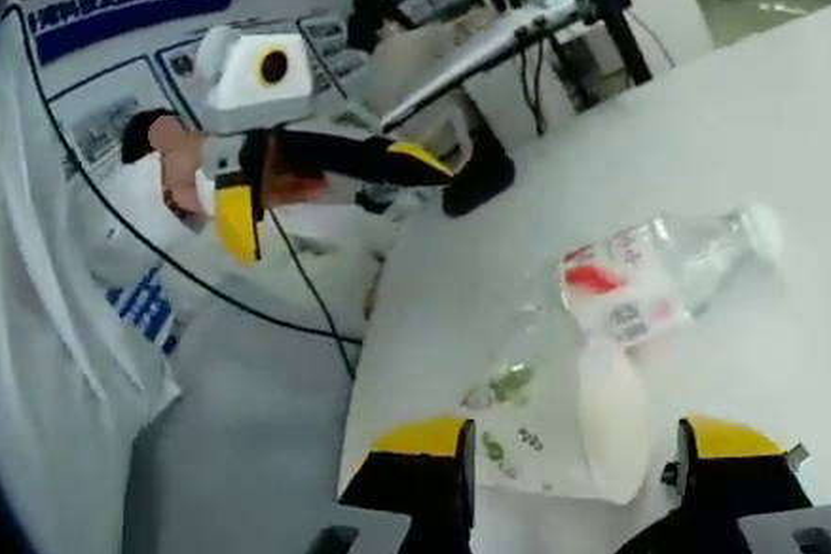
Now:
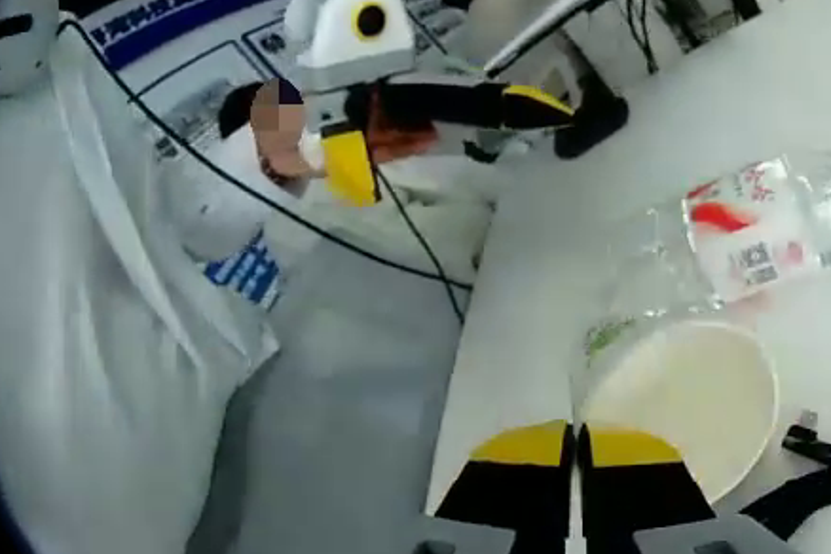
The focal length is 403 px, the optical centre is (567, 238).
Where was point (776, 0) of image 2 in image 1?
[668, 66]
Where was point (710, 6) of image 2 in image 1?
[605, 62]
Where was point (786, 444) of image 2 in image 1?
[664, 479]
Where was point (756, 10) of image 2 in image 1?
[646, 76]
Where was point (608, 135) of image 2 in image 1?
[494, 194]
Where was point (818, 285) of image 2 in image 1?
[688, 337]
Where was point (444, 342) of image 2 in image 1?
[337, 395]
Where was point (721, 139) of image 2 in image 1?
[601, 202]
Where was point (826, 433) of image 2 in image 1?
hidden
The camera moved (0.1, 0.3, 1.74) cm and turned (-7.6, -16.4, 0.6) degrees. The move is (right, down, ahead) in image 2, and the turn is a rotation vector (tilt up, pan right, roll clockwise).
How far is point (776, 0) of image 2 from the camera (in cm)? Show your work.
Match in image 1: (668, 66)
Lens distortion: too large to triangulate
Estimated depth ≈ 141.5 cm
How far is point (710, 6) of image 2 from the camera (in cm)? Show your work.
Match in image 1: (605, 62)
Lens distortion: too large to triangulate
Estimated depth ≈ 204.8 cm
